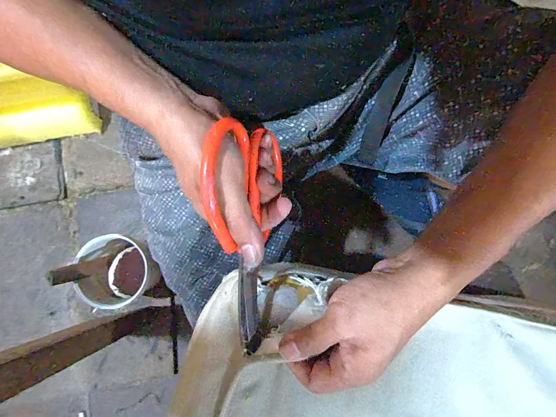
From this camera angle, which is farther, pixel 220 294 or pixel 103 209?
pixel 103 209

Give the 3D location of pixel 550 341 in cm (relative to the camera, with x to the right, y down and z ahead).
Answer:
(41.8, 20.4, 47.4)

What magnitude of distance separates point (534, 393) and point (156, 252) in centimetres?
58.6

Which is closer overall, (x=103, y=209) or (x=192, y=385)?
(x=192, y=385)

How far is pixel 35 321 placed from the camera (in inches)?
24.19

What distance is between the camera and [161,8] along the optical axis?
0.257 m

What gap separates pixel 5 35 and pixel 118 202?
1.536 feet

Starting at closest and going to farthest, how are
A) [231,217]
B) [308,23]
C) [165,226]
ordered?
[231,217]
[308,23]
[165,226]

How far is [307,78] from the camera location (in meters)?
0.310

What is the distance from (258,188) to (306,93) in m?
0.120

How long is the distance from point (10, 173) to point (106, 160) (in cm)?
20.7

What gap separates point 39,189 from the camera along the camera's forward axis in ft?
2.171

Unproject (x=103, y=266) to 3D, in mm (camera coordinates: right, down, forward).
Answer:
(-311, 104, 550)

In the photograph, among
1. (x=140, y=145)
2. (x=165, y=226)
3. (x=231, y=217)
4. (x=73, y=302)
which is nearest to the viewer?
(x=231, y=217)

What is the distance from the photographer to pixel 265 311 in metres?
0.299

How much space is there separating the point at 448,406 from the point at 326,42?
47.8cm

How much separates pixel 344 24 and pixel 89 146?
2.019 feet

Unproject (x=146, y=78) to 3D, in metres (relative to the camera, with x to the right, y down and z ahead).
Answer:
(-0.099, -0.098, 0.232)

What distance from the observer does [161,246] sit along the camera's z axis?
38.4 cm

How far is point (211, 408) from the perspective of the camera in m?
0.275

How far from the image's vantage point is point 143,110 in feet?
0.739

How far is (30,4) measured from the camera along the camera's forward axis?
23.1 cm

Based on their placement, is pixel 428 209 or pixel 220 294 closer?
pixel 220 294
